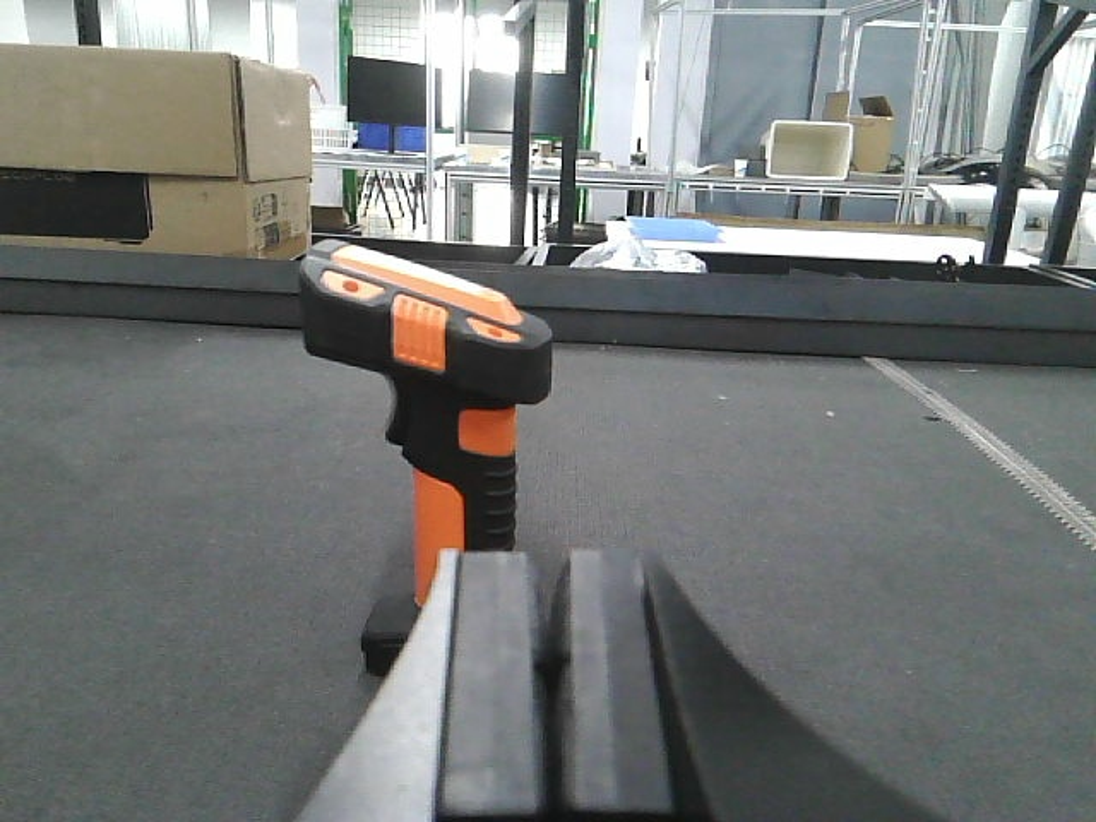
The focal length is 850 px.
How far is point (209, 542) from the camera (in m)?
0.498
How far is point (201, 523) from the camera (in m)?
0.520
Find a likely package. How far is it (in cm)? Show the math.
Position in the image: (134, 149)
Edge pixels: (149, 249), (159, 51)
Span in the image = √((159 − 149)² + (249 − 51)²) = 198 px
Physical span ≈ 22.0 cm
Distance from the camera = focal length × physical span / span in the image = 850 × 22.0 / 198 = 94.4 cm
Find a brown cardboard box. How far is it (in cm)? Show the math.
Position in the image: (177, 214)
Edge pixels: (154, 250), (156, 176)
Span in the image = √((156 − 154)² + (250 − 176)²) = 74 px
Physical span ≈ 8.4 cm
Distance from the camera = focal length × physical span / span in the image = 850 × 8.4 / 74 = 96.5 cm
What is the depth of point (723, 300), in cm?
93.1
